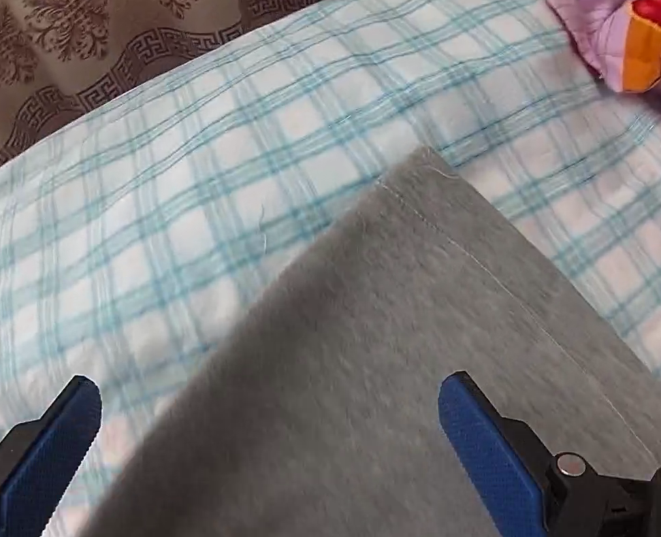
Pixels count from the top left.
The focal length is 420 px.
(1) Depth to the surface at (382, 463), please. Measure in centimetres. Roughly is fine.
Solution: Roughly 14cm from the viewpoint.
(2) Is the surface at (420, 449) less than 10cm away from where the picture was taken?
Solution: No.
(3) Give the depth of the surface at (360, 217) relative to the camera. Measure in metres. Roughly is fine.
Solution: Close to 0.18m.
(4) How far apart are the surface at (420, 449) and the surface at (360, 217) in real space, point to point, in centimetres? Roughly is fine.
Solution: I'd say 10cm.
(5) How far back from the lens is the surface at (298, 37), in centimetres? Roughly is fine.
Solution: Roughly 24cm.
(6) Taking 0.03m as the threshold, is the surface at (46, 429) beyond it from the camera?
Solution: Yes.
